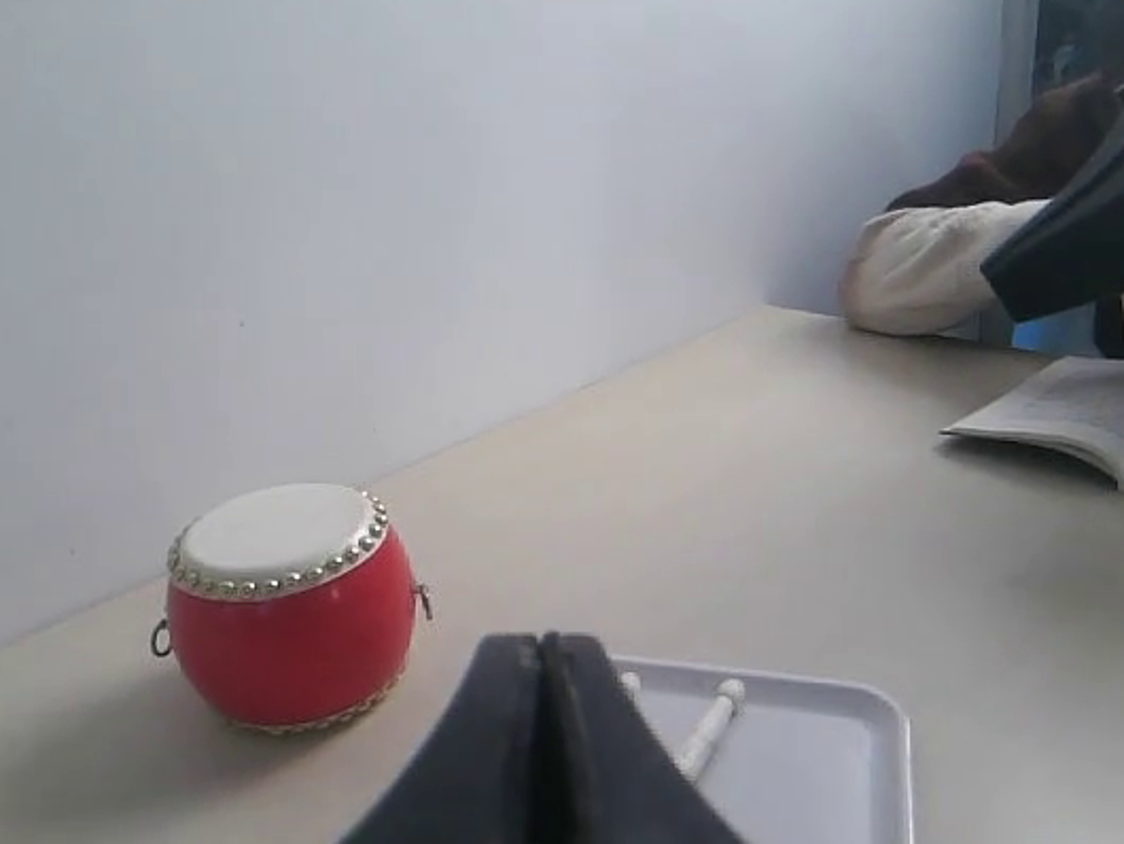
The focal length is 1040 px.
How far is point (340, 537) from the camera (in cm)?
56.3
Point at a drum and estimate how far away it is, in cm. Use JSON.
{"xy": [287, 601], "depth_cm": 53.4}
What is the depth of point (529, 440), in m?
0.921
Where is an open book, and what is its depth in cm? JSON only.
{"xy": [1114, 416], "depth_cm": 77.3}
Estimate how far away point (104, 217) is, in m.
0.656
